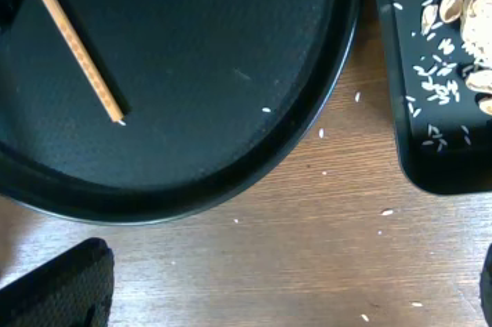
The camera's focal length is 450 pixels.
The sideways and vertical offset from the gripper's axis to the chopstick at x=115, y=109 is 12.5 cm left and 6.3 cm down.
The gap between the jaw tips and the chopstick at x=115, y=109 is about 24.9 cm.
